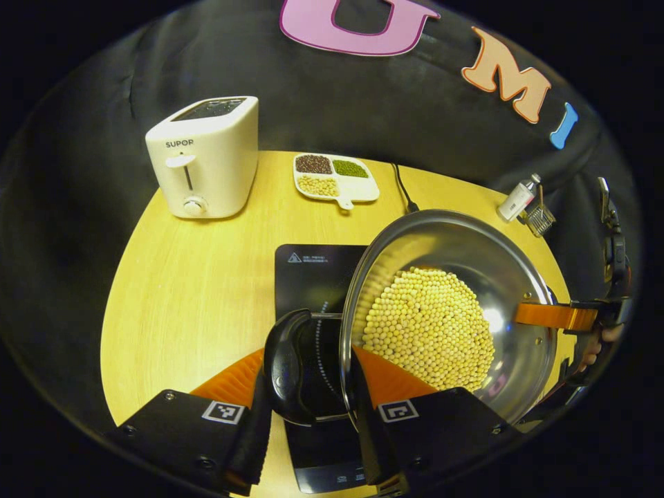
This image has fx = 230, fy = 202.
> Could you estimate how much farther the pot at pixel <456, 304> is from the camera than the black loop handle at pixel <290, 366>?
Roughly 0.116 metres
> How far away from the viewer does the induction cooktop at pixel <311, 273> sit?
Roughly 0.228 metres
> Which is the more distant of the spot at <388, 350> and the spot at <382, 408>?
The spot at <388, 350>
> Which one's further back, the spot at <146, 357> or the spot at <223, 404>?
The spot at <146, 357>
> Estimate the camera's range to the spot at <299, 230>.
Roughly 0.315 metres
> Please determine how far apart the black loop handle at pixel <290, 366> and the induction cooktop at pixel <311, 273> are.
Roughly 0.139 metres
